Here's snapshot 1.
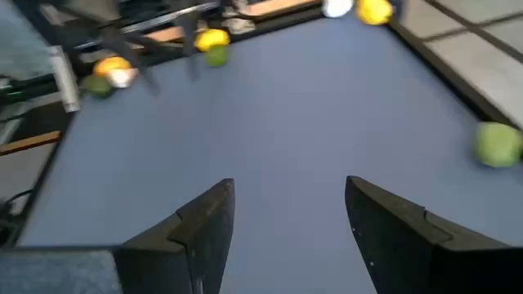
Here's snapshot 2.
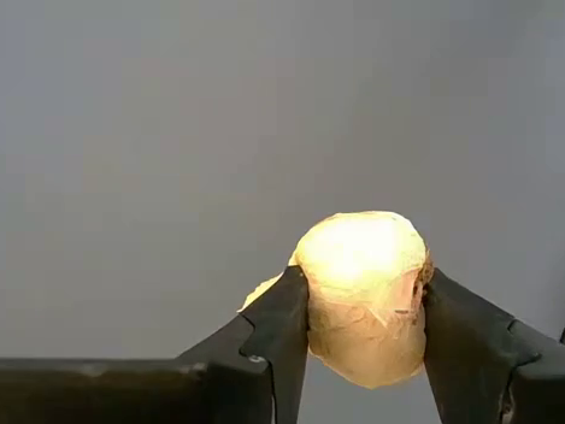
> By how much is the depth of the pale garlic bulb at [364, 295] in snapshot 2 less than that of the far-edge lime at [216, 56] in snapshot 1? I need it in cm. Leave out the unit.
51.7
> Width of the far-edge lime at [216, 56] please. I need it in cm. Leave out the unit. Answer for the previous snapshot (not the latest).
5.2
